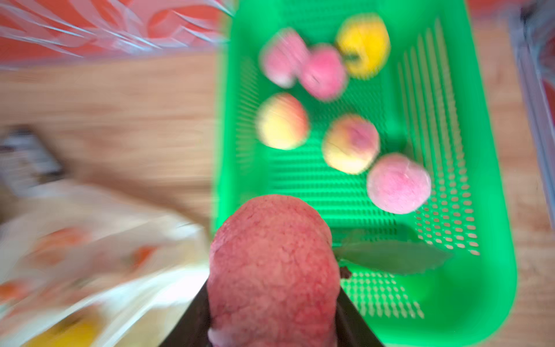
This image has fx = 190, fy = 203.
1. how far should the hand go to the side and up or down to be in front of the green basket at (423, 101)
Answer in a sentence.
In the plane at right angles to the fingers, the tool must move to align with the green basket by 18.4 centimetres right and 5.1 centimetres up.
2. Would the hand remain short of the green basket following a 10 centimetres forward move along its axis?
Yes.
